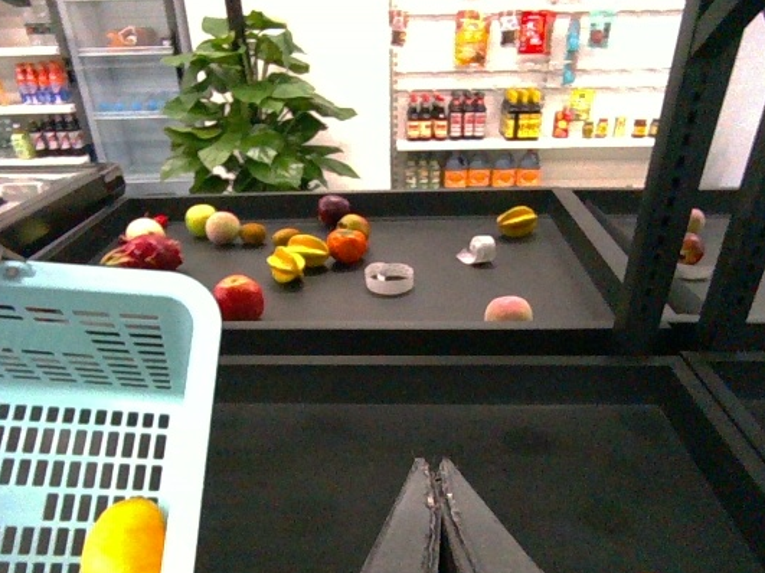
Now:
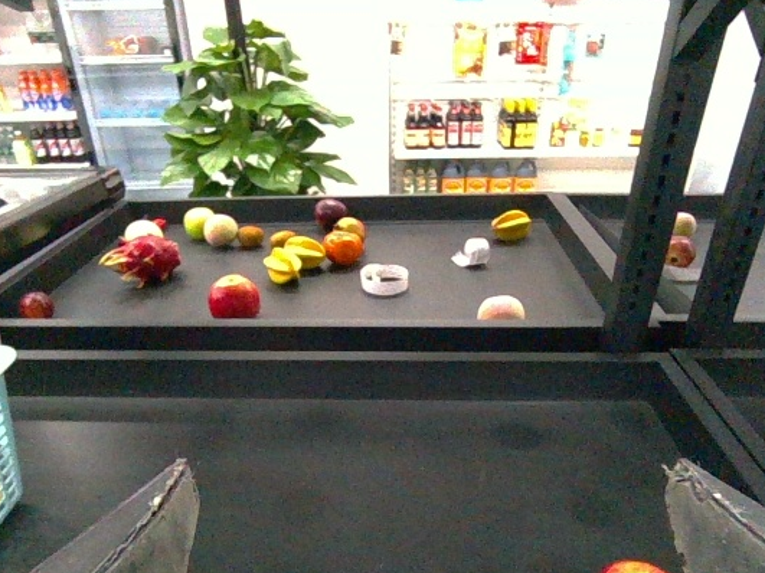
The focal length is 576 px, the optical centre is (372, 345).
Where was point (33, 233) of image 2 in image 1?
[34, 233]
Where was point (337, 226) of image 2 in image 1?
[341, 224]
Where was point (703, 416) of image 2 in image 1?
[716, 423]
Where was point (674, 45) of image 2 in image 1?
[691, 44]
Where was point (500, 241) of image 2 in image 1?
[506, 237]
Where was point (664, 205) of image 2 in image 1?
[677, 206]
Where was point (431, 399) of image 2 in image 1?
[438, 403]
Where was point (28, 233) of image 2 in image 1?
[28, 233]
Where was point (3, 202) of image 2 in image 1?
[2, 200]
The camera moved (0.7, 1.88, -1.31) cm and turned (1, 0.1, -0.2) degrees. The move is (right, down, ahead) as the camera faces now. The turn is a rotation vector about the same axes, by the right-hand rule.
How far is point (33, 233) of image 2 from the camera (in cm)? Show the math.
Same point in image 1: (34, 233)
Lens distortion: small
Corrected for the turn = (34, 233) rotated by (-1, -0.1, 0.2) degrees = (34, 242)
Shift in y = 242 - 233 = 9 px, too small to triangulate
Depth by eye ≈ 125.0 cm
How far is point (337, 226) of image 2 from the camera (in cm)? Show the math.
Same point in image 1: (341, 224)
Lens distortion: small
Corrected for the turn = (341, 224) rotated by (-1, -0.1, 0.2) degrees = (341, 234)
Shift in y = 234 - 226 = 8 px, too small to triangulate
Depth by eye ≈ 134.5 cm
